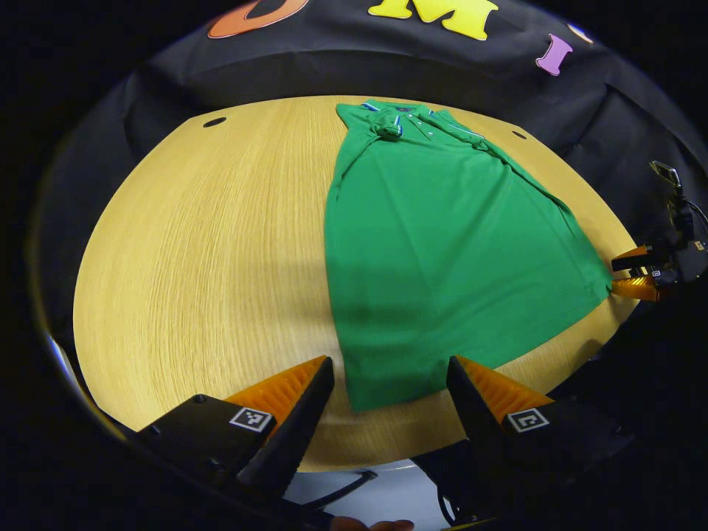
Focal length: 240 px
Operator: which one is more distant point (458, 285) or point (231, 142)
Robot: point (231, 142)
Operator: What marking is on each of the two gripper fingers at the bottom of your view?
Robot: Each has a small square black-and-white marker on it.
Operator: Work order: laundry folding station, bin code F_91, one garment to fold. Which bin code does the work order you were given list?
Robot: The work order lists bin code F_91.
Operator: Would point (438, 332) be more than 11 centimeters from the camera in this shot?
Robot: Yes.
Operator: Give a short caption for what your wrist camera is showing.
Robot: Garment laid out on a table
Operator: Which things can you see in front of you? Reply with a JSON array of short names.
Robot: ["green shirt", "wooden table", "black cloth backdrop", "colourful cut-out letters", "black and orange grippers"]
